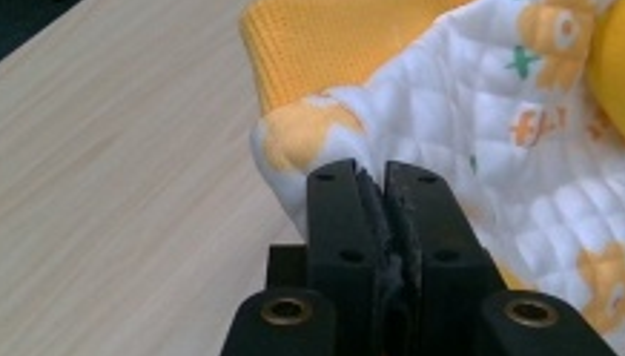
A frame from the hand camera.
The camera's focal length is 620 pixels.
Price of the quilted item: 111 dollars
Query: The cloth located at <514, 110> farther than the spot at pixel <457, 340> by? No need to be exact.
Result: 0.06 metres.
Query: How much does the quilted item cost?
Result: 111 dollars
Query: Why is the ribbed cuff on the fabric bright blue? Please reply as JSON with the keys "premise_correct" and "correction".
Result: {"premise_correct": false, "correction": "The ribbed cuff is yellow-orange, not blue."}
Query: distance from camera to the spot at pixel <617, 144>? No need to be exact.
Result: 0.17 metres.
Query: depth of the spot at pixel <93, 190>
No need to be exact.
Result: 0.32 metres.
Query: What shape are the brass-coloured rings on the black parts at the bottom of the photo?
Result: They are round rings that look oval from this angle.
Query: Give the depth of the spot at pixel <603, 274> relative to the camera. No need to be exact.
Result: 0.14 metres.
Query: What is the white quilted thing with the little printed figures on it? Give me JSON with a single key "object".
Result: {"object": "a piece of quilted fabric, apparently a garment"}
